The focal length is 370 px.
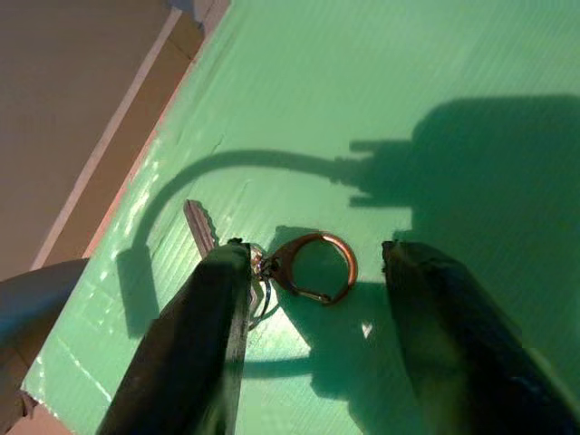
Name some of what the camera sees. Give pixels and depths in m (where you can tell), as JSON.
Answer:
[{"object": "keys", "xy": [272, 263], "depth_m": 0.122}, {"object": "round copper-coloured ring", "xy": [316, 266]}]

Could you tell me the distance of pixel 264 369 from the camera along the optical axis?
4.80 inches

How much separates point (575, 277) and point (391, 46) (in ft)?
0.296

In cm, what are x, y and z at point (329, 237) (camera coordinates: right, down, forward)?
(1.2, 0.7, 11.9)

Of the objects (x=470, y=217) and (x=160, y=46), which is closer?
(x=470, y=217)

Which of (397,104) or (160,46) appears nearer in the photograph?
(397,104)

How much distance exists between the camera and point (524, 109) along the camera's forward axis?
11.2 cm

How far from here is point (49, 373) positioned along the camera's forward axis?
14.4cm

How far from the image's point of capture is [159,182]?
132 mm

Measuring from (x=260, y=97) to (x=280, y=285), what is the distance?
6.5 cm

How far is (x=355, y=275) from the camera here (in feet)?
0.382

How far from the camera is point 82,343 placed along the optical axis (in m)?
0.139

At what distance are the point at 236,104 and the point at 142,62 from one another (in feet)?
2.439

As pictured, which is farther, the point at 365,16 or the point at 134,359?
the point at 365,16

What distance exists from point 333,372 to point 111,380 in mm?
85

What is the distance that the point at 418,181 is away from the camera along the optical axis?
0.116 meters

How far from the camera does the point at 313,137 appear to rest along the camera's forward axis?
0.123m

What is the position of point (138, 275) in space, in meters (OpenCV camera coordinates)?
(-0.056, 0.022, 0.134)
